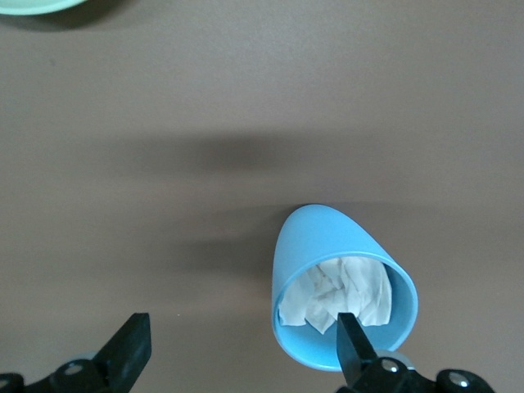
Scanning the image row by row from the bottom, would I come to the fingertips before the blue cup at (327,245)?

Yes.

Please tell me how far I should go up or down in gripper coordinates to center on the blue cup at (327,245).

Up by 37 millimetres.

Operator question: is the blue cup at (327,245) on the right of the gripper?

Yes.

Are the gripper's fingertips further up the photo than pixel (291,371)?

Yes.

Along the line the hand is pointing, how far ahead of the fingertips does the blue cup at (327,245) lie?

Approx. 10 millimetres.

